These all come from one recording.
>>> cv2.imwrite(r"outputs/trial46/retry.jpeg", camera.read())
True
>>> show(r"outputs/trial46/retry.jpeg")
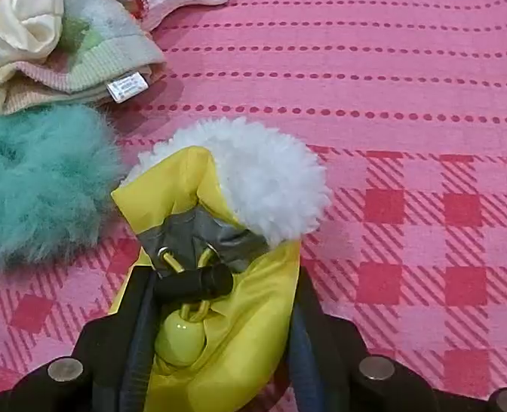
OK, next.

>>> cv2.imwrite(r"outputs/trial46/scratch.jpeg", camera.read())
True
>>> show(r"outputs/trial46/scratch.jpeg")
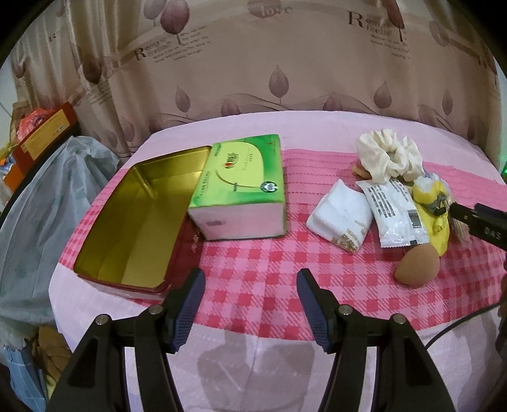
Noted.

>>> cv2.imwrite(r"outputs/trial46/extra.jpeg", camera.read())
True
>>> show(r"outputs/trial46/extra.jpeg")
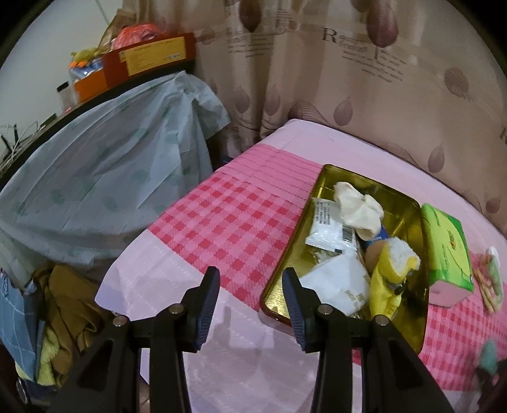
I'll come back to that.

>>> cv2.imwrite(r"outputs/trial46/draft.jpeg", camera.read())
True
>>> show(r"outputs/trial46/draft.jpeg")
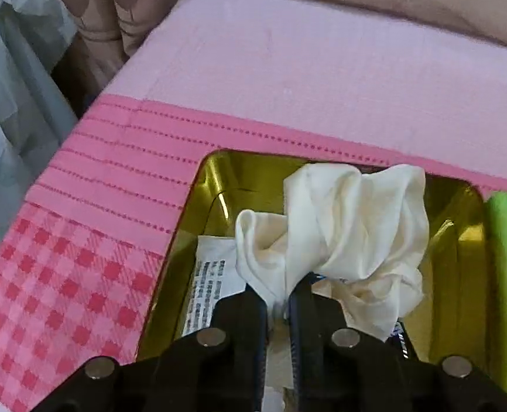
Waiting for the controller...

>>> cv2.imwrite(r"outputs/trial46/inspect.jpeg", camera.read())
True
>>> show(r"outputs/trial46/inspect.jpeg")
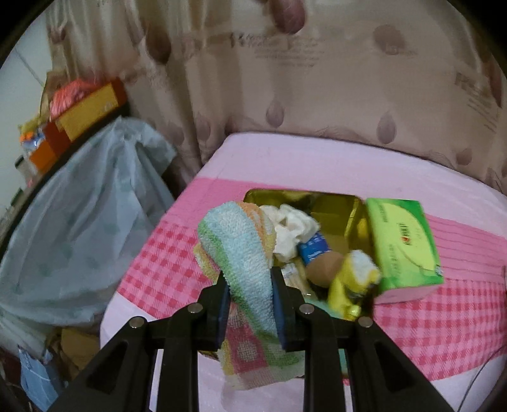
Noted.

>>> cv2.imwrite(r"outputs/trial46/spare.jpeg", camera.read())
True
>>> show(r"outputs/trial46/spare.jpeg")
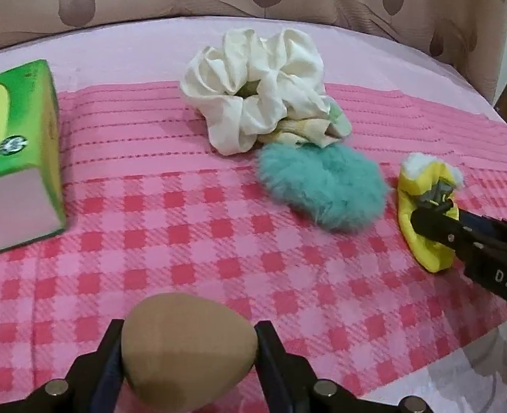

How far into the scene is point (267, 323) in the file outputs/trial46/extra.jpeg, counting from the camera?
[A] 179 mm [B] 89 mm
[A]

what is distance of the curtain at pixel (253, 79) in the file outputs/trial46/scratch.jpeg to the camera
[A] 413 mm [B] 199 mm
[A]

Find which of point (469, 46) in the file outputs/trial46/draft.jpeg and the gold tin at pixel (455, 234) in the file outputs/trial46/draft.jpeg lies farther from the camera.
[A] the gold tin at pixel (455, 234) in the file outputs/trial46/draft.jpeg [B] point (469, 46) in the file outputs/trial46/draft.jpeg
[B]

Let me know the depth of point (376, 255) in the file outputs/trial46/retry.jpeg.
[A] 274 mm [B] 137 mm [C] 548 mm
[B]

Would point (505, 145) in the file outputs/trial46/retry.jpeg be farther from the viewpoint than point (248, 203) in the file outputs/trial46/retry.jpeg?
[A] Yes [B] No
[A]

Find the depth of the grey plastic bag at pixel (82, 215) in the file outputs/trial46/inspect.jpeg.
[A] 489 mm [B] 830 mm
[A]

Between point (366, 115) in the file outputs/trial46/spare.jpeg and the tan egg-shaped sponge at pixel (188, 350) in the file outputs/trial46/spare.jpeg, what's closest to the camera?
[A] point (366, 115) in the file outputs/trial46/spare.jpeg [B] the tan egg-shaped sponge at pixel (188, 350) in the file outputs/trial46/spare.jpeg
[B]

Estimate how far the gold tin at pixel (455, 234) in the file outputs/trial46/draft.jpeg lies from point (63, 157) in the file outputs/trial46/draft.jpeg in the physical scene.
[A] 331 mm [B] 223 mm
[A]

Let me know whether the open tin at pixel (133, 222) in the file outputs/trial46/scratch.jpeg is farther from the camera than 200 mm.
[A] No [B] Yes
[B]

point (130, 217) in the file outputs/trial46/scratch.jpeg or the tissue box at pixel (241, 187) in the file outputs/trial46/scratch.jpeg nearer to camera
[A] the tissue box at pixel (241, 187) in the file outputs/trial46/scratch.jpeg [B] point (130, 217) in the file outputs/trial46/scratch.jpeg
[A]

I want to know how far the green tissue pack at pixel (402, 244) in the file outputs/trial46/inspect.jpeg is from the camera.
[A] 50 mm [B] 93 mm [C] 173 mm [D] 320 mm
[C]

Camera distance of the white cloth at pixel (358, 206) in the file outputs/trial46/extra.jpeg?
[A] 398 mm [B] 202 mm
[B]

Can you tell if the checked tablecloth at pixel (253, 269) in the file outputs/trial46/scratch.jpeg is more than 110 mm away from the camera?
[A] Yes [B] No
[A]

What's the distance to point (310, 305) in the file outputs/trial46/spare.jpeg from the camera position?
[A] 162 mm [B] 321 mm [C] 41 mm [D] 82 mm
[A]

